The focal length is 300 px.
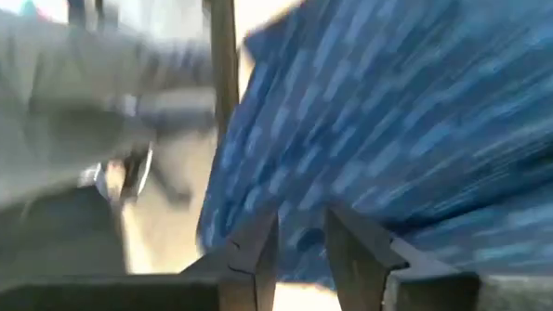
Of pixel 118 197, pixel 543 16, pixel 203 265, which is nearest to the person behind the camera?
pixel 203 265

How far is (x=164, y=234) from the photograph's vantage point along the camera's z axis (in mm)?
1433

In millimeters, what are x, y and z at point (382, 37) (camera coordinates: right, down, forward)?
(52, -58, 149)

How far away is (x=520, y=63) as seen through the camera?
0.13m

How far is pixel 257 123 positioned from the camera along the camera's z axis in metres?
0.18

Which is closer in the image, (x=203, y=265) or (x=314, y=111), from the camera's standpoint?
(x=203, y=265)

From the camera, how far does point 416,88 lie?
14.2cm

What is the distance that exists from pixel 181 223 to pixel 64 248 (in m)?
0.53

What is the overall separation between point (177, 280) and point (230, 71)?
18.6 centimetres

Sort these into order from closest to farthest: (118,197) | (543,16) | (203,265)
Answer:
(203,265) < (543,16) < (118,197)

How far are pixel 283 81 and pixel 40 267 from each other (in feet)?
5.08

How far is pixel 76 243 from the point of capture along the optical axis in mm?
1363

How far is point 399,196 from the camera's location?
0.14 m

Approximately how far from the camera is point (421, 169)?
14.0cm

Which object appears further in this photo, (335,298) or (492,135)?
(335,298)

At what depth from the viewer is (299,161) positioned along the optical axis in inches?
6.60

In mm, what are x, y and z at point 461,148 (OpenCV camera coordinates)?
(82, -3, 133)

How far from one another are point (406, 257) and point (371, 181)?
0.09 metres

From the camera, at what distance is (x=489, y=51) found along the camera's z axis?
5.13 inches

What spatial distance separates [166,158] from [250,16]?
1.29 m

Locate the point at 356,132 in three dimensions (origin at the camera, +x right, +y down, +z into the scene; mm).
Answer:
(41, -12, 154)

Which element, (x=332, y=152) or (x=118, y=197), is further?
(x=118, y=197)

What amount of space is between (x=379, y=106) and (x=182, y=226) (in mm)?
1357
